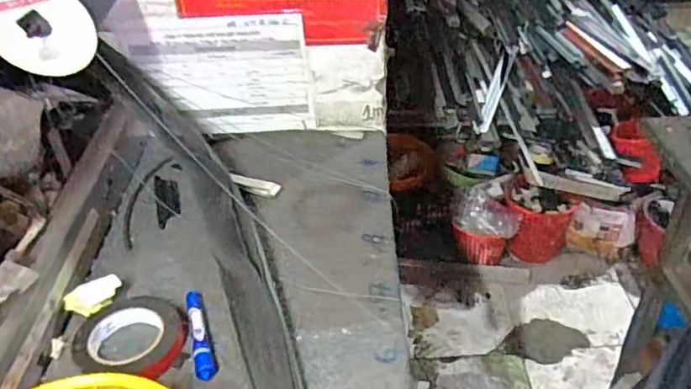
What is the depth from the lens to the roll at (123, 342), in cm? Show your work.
Opposite edges: (74, 337), (187, 337)
Actual span parallel to the image plane ≈ 13.4 cm
Span in pixels = 187 - 74 = 113 px
Focal length ≈ 600 px
Depth = focal length * actual span / span in pixels = 600 * 13.4 / 113 = 71.2 cm
